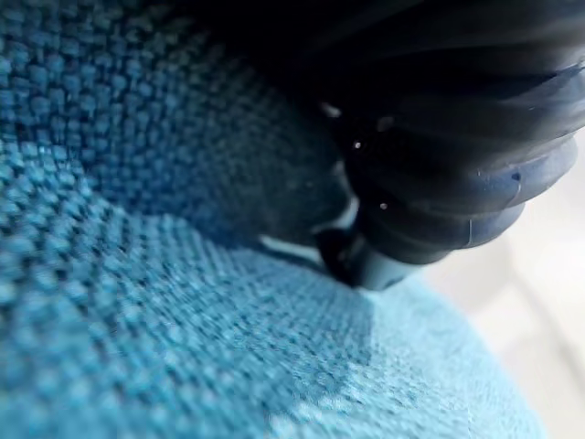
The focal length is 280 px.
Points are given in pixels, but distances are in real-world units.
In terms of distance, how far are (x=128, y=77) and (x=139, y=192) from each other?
2.7cm

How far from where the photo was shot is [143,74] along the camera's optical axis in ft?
0.23

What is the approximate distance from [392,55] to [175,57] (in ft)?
0.17

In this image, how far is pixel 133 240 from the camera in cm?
6.3

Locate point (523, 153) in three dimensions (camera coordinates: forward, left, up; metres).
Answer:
(0.067, -0.052, 0.019)

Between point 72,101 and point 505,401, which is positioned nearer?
point 72,101

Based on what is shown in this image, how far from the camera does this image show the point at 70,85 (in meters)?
0.06

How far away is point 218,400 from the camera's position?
0.154 ft

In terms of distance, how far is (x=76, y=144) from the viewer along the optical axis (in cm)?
6.4

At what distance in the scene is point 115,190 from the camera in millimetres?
69

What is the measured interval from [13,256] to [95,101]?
0.04 metres

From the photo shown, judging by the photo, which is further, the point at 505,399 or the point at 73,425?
the point at 505,399

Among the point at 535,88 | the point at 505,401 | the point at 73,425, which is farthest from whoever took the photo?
the point at 505,401

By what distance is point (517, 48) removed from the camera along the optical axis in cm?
5.3

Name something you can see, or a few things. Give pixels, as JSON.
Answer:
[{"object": "blue cushion", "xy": [182, 320]}]

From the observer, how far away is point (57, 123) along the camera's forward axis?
0.06 metres

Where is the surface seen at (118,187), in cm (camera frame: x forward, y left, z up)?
(6.9, 4.3, 1.2)
